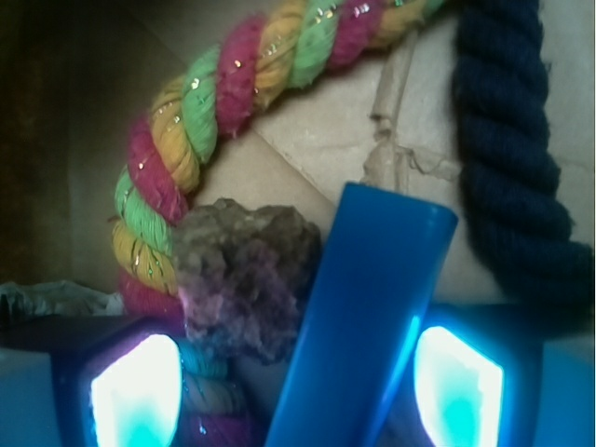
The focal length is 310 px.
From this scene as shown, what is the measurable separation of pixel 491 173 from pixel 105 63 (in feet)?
0.334

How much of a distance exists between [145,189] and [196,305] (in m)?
0.028

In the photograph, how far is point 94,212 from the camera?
0.085 m

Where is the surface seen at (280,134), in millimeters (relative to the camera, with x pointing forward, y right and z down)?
(76, -1, -23)

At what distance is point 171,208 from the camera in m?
0.071

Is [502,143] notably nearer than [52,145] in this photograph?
Yes

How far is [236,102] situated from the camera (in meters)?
0.066

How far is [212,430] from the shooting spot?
0.071 metres

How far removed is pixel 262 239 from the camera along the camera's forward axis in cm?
6.4

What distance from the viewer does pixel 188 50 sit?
7.7cm

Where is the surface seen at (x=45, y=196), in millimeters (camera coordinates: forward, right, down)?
(84, -68, -9)

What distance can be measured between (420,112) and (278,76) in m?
0.034

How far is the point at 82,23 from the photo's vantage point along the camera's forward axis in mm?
80

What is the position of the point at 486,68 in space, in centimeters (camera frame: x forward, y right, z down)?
(6.1, 4.3, -3.4)

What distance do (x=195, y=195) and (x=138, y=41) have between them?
45 mm

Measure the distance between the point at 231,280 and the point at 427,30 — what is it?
0.073 m

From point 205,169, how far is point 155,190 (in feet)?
0.050

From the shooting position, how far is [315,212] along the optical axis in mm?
76

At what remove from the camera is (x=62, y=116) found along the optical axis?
82 millimetres
